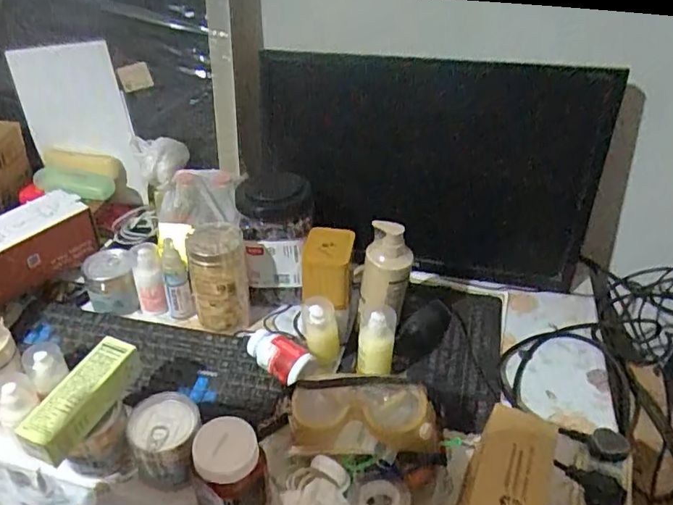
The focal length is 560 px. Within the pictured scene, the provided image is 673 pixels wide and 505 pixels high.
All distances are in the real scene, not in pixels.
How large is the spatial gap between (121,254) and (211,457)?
428 mm

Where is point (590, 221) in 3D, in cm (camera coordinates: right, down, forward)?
(38.7, -4.8, 89.3)

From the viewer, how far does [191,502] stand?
2.042ft

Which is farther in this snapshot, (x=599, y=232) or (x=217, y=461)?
(x=599, y=232)

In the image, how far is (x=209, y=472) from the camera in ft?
1.78

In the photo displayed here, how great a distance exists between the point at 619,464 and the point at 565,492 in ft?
0.24

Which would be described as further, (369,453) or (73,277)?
(73,277)

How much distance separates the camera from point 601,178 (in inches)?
33.81

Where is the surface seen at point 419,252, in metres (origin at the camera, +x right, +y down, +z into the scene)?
(0.142, 0.000, 0.981)

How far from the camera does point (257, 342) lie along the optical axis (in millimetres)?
753

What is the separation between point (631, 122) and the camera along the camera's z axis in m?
0.82

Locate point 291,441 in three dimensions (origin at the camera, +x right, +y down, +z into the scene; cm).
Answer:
(-5.4, 22.5, 66.2)

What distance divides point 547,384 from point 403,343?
0.642 feet

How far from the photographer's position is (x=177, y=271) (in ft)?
2.63

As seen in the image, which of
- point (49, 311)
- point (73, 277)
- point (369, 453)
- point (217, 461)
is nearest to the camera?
point (217, 461)

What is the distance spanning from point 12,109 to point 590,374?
1048mm

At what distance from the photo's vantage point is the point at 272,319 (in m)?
0.85

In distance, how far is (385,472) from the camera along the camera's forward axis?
0.61 meters

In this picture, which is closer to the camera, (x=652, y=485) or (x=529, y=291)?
(x=652, y=485)

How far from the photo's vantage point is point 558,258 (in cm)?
93.7

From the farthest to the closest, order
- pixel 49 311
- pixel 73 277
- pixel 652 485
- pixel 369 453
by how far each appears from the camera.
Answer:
pixel 73 277, pixel 49 311, pixel 652 485, pixel 369 453

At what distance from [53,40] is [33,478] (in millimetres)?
719

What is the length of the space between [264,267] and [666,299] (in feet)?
2.19
